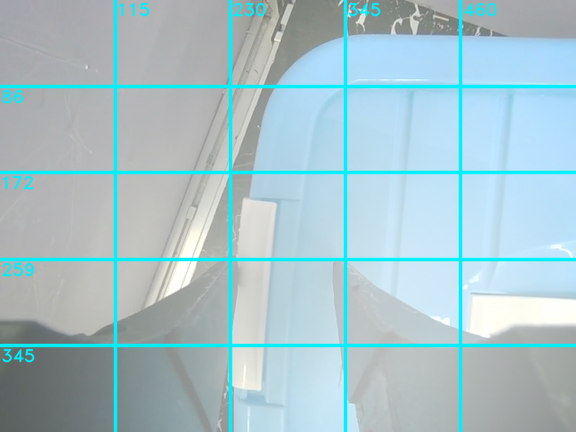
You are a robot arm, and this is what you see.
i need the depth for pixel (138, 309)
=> Roughly 37.9 centimeters.
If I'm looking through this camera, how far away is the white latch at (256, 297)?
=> Around 14.5 centimeters.
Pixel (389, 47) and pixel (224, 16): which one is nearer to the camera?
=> The closer one is pixel (389, 47).
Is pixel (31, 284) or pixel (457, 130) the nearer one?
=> Pixel (457, 130), it seems.
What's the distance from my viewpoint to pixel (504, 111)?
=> Maybe 14.9 centimeters.
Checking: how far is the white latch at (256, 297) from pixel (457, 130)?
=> My estimate is 11.1 centimeters.
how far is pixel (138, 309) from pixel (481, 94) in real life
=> Somewhere around 36.9 centimeters.
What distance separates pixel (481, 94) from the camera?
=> The depth is 14.9 centimeters.
